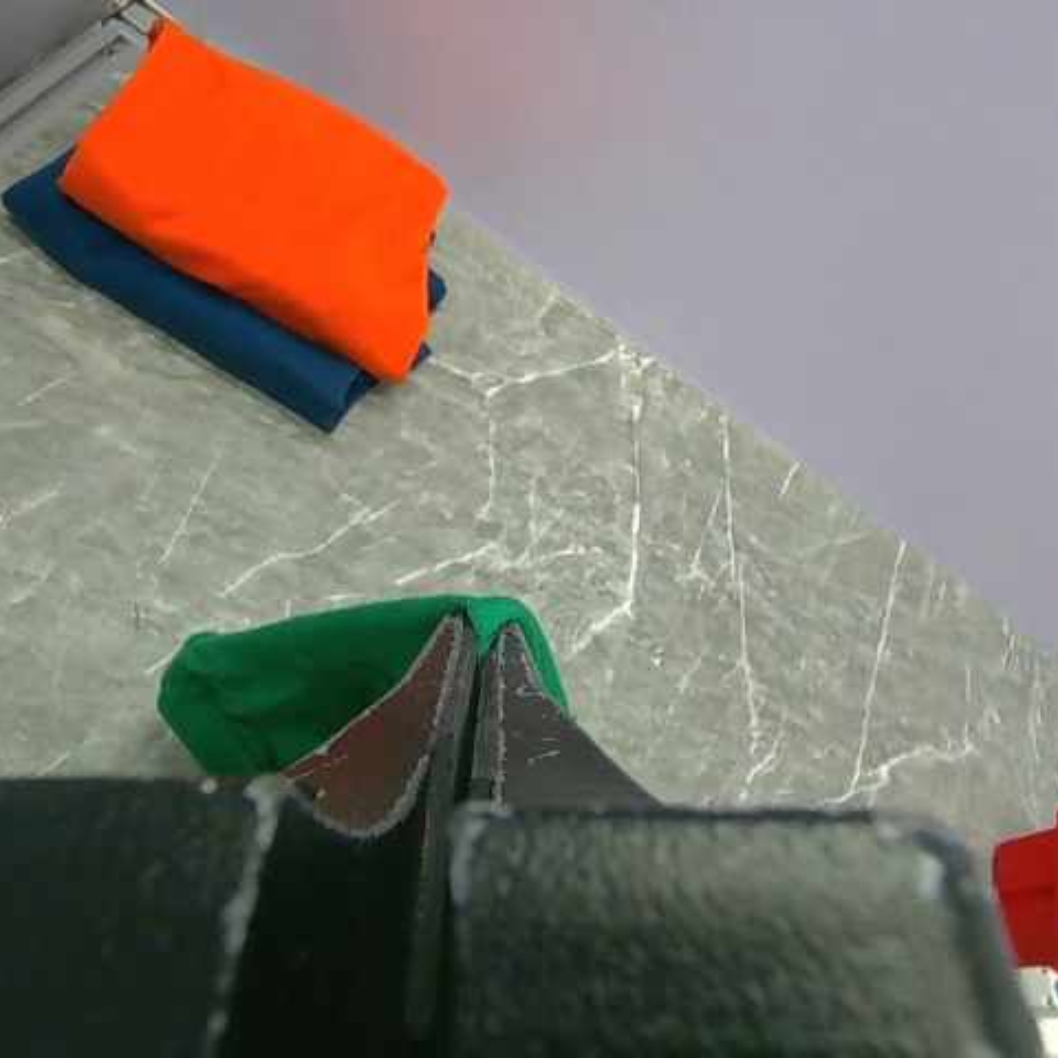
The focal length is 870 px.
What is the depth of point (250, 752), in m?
0.330
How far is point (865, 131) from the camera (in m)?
0.591
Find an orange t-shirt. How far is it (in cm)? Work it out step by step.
Location: (219, 164)
Endpoints: (109, 106), (426, 279)
Size in pixels = √((426 - 109)² + (279 - 106)²) = 361 px
True size ≈ 19.8 cm
Depth = focal length · true size / size in pixels = 870 · 19.8 / 361 = 47.7 cm
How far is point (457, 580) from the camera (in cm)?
53.6
